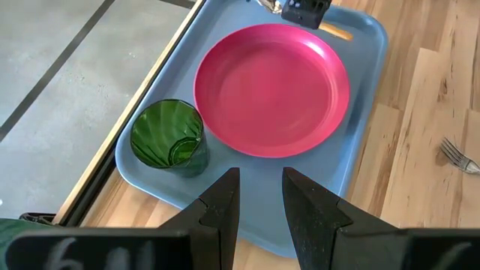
the round pink-red plate est. width - 0.247 m
spatial distance the round pink-red plate at pixel (x=272, y=86) to the fork at pixel (x=460, y=161) - 0.314 m
distance camera to the fork - 0.368 m
